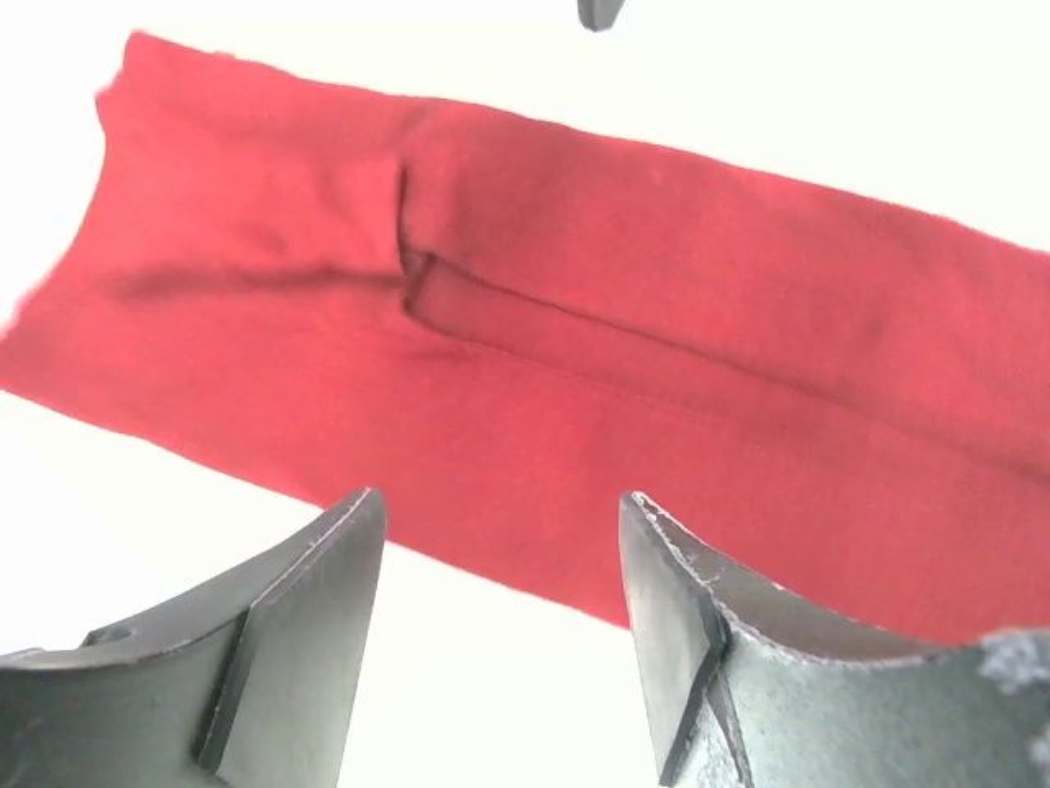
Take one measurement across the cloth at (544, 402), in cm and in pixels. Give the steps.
Actual size ≈ 24.3 cm
Opposite edges: (499, 581), (612, 140)
Size in pixels = √((612 - 499)² + (581 - 140)²) = 455 px
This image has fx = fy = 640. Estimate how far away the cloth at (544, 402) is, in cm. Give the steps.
Depth = focal length × actual size / size in pixels = 640 × 24.3 / 455 = 34.2 cm
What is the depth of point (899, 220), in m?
0.31
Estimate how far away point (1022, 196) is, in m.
0.30
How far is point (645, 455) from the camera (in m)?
0.32
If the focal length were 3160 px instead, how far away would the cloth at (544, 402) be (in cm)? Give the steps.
Depth = focal length × actual size / size in pixels = 3160 × 24.3 / 455 = 168.8 cm
